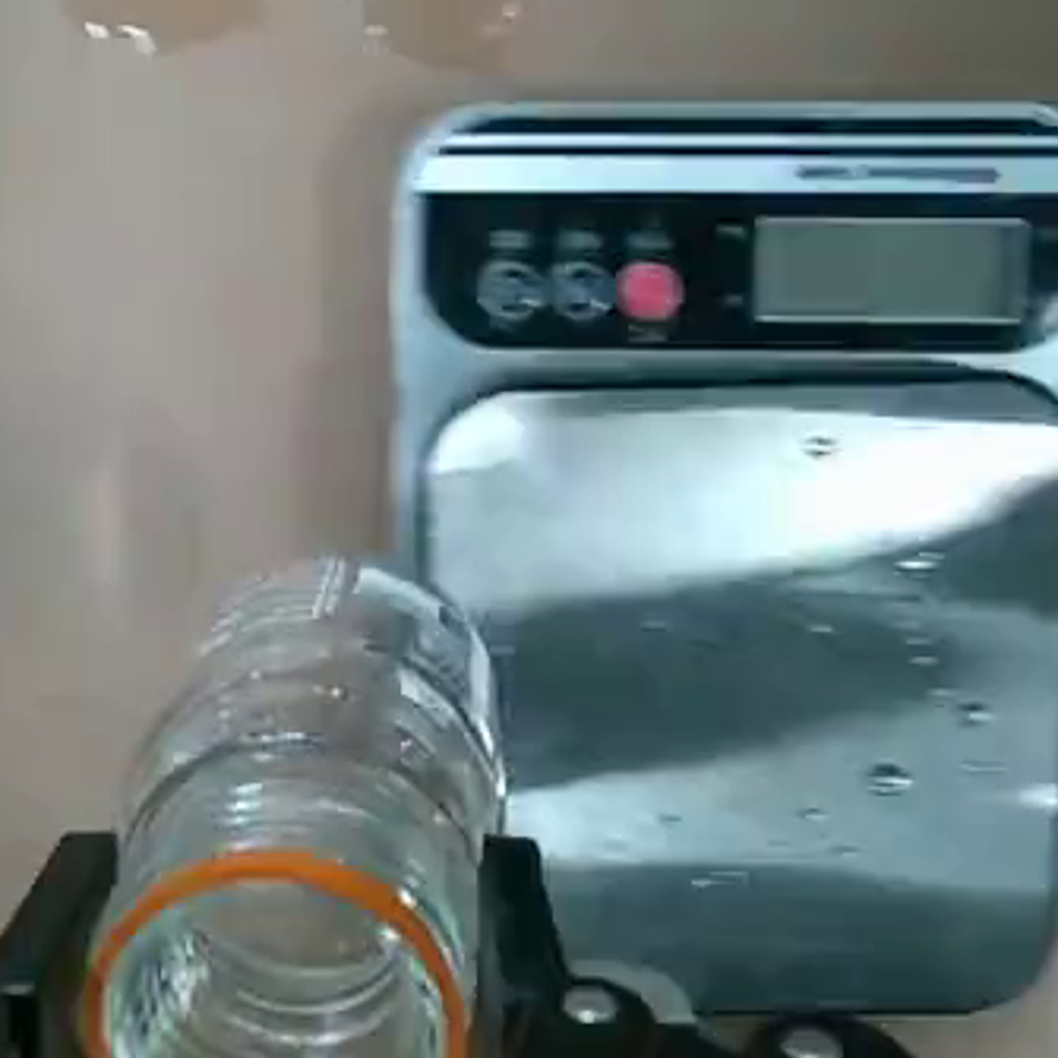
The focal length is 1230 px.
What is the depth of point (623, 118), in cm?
25.5
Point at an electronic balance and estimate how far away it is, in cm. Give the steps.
Position in the image: (753, 367)
Edge pixels: (754, 108), (754, 1009)
Size in the image = 1009 - 108 = 901 px
True size ≈ 19.9 cm
Depth = focal length * true size / size in the image = 1230 * 19.9 / 901 = 27.2 cm
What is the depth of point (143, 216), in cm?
27.9
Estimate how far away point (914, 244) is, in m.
0.253
